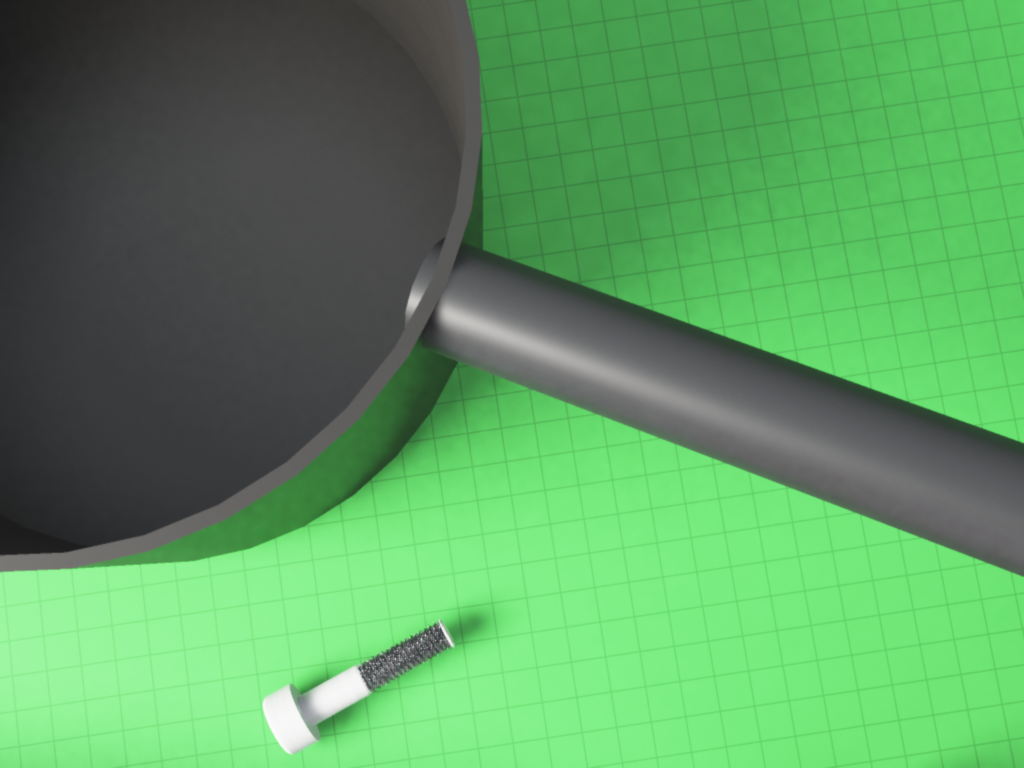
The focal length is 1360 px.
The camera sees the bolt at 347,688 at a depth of 321 mm.
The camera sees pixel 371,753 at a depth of 330 mm.
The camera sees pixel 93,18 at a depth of 353 mm.
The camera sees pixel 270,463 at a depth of 336 mm.
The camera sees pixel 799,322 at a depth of 344 mm.
